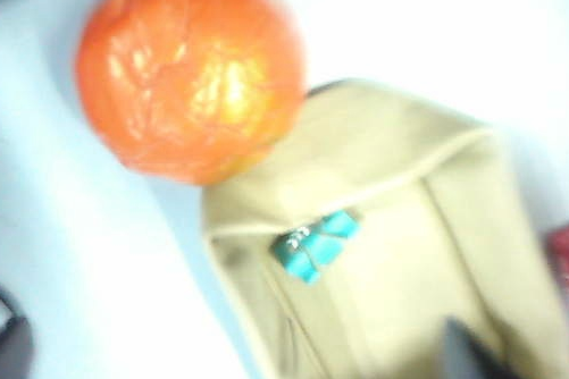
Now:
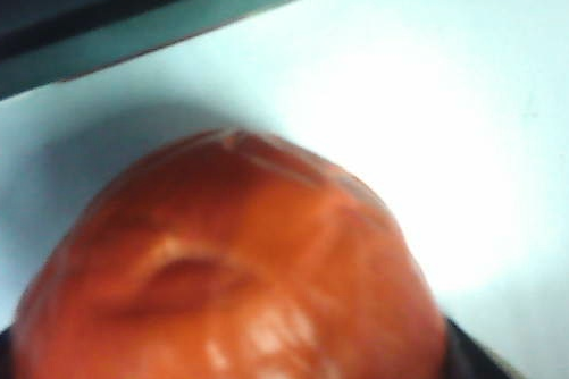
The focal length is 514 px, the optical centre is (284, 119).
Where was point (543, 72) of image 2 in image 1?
out of view
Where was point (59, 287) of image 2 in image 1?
out of view
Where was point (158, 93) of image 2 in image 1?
out of view
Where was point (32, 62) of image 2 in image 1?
out of view
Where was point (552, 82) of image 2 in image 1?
out of view
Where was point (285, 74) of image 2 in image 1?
out of view
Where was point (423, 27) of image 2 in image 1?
out of view
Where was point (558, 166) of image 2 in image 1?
out of view
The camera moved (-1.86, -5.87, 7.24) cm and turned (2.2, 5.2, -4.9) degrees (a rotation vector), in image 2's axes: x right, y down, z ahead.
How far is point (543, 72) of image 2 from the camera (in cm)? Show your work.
Same point in image 1: out of view, so can't triangulate
Depth ≈ 14.3 cm
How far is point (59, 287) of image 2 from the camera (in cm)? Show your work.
Same point in image 1: out of view, so can't triangulate
Depth ≈ 7.1 cm
